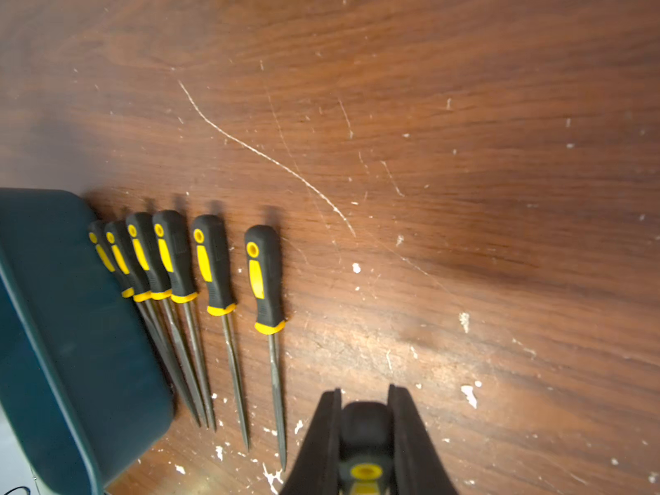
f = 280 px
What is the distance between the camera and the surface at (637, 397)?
It's 10.0cm away.
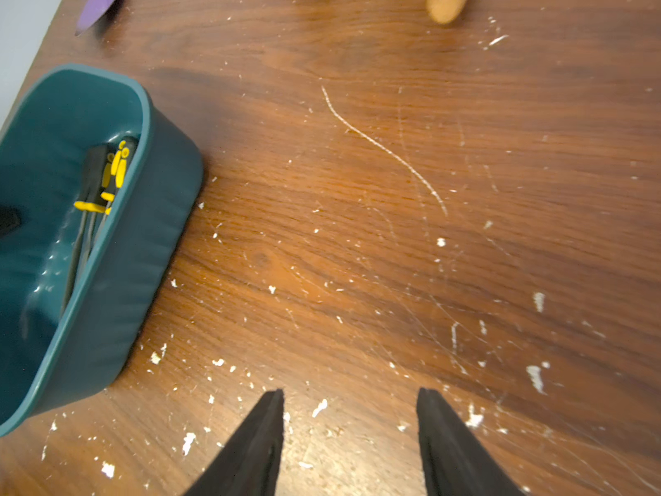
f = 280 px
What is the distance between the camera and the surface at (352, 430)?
It's 16.7cm away.
